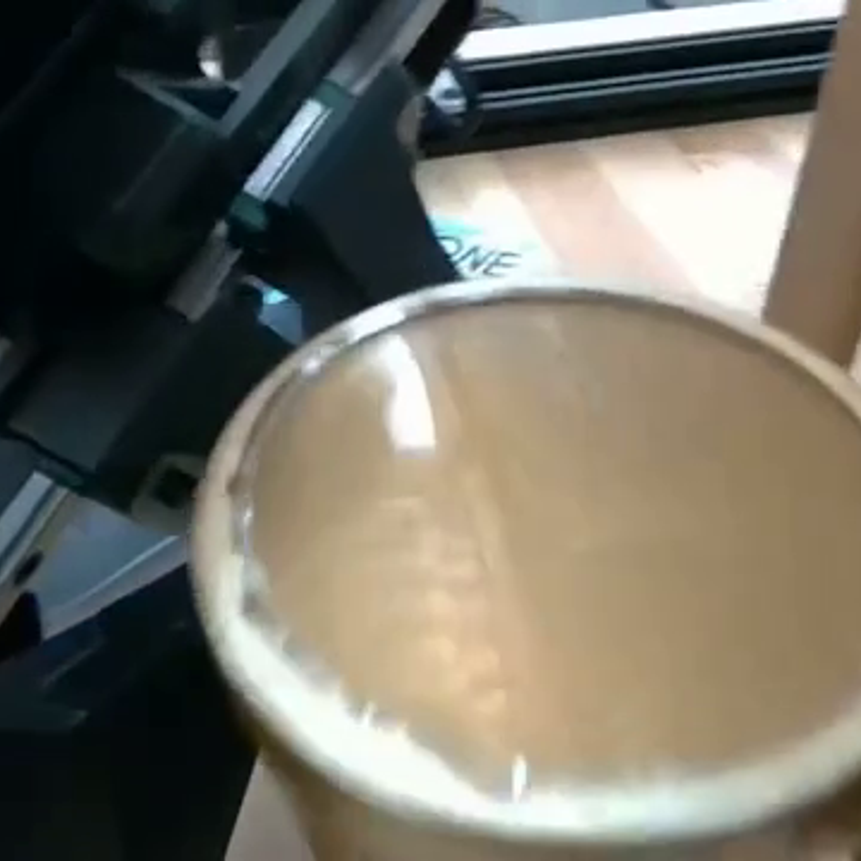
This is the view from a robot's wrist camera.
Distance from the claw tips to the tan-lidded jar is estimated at 39 millimeters.
